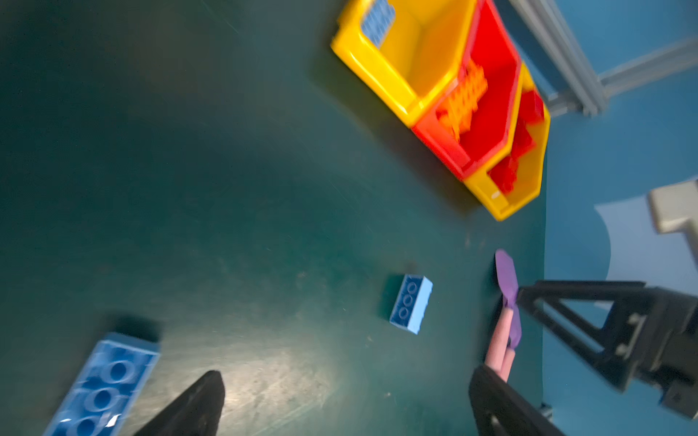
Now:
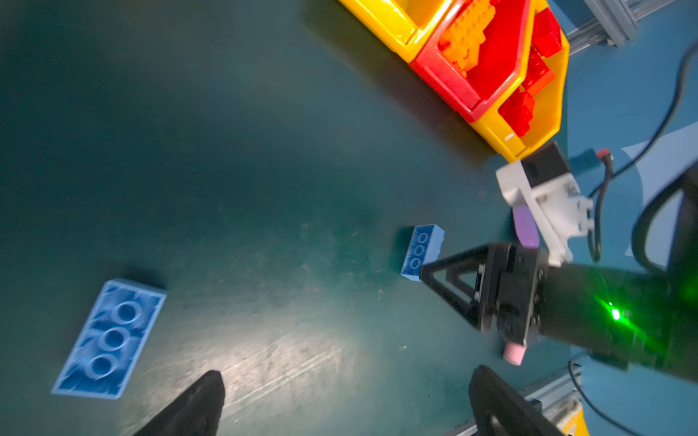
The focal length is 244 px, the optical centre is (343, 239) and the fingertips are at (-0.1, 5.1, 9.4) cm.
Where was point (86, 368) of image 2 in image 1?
[69, 431]
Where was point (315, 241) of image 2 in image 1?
[309, 290]
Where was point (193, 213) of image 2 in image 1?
[193, 264]
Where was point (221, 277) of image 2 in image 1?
[214, 328]
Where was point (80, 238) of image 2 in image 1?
[78, 292]
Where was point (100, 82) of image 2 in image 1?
[113, 137]
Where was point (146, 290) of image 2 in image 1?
[140, 348]
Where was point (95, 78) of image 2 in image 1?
[108, 134]
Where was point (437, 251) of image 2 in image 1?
[425, 303]
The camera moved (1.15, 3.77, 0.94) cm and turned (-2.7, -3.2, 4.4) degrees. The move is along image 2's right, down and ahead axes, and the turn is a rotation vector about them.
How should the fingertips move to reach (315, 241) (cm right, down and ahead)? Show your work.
Match in image 1: (309, 290)
Lens distortion: small, but non-square pixels can throw off triangulation
Estimated depth ≈ 24.7 cm
Right of the camera = (x − centre x) × depth / focal length = (315 − 343) × 24.7 / 244 = -2.8 cm
Down from the camera = (y − centre y) × depth / focal length = (241 − 239) × 24.7 / 244 = 0.2 cm
From the fingertips = (right, down, depth) − fingertips = (-2.8, 0.2, 24.7) − (-0.1, 5.1, 9.4) = (-2.7, -4.9, 15.3) cm
Would the fingertips close on that exact spot? no
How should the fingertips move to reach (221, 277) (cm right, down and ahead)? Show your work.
Match in image 1: (214, 328)
Lens distortion: small, but non-square pixels can throw off triangulation
Estimated depth ≈ 20.4 cm
Right of the camera ≈ -10.2 cm
Down from the camera ≈ 2.9 cm
From the fingertips = (right, down, depth) − fingertips = (-10.2, 2.9, 20.4) − (-0.1, 5.1, 9.4) = (-10.1, -2.2, 11.0) cm
Would the fingertips close on that exact spot? no
